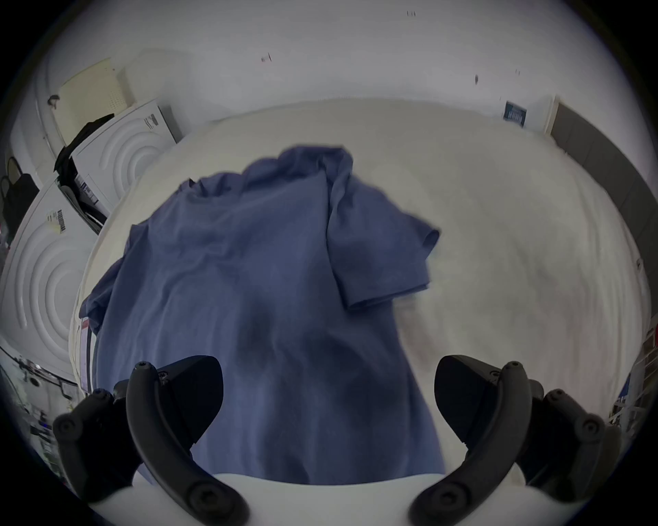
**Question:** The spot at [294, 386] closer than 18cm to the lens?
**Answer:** Yes

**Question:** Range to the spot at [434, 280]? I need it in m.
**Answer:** About 0.187m

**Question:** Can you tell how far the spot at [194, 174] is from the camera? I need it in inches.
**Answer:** About 16.4in

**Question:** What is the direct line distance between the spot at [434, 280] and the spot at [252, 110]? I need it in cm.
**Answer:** About 109.8cm

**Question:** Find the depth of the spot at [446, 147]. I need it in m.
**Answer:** About 0.337m

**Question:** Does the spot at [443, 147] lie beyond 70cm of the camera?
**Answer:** No

